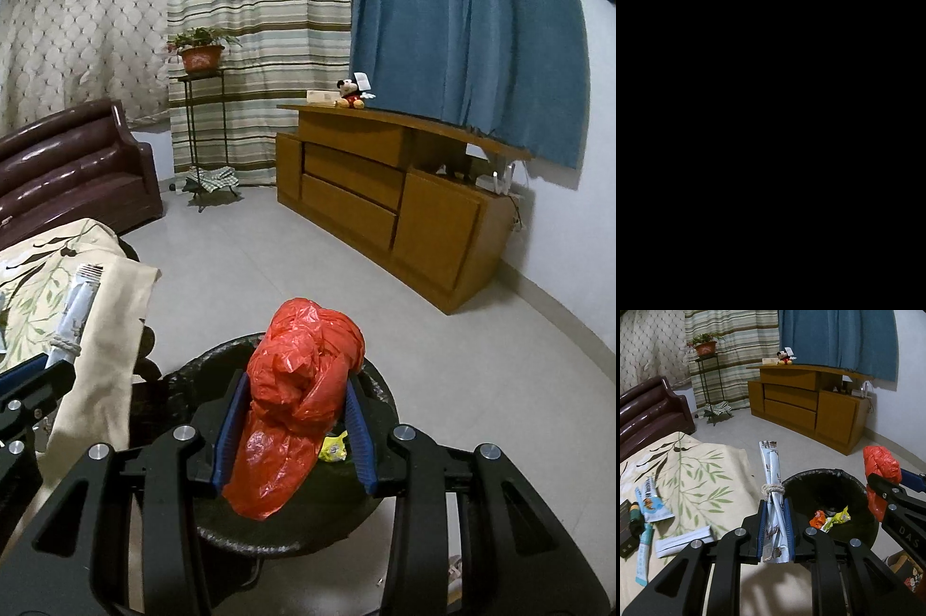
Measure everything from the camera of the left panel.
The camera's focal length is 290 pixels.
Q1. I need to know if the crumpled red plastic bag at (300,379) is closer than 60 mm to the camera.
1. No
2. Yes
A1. 1. No

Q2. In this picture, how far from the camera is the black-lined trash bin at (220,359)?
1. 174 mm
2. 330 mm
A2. 2. 330 mm

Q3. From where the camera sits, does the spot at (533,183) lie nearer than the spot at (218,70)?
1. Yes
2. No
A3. 1. Yes

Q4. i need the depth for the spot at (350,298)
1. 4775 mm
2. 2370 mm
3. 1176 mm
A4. 3. 1176 mm

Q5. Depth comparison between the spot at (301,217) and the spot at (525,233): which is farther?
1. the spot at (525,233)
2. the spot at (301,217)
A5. 2. the spot at (301,217)

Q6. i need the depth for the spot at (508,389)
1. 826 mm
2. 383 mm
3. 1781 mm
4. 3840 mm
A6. 1. 826 mm

